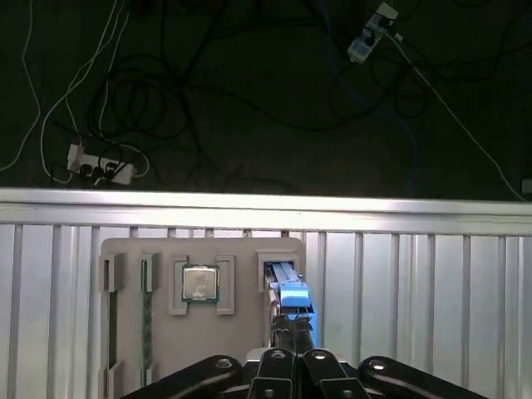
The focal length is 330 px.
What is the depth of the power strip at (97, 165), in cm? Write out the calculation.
Actual span ≈ 23.6 cm
Edges: (68, 156), (132, 177)
Apparent span = √((132 − 68)² + (177 − 156)²) = 67 px
Depth = focal length × actual span / apparent span = 330 × 23.6 / 67 = 116.2 cm
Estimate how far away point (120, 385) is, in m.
0.32
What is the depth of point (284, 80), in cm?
118.5
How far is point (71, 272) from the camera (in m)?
0.34
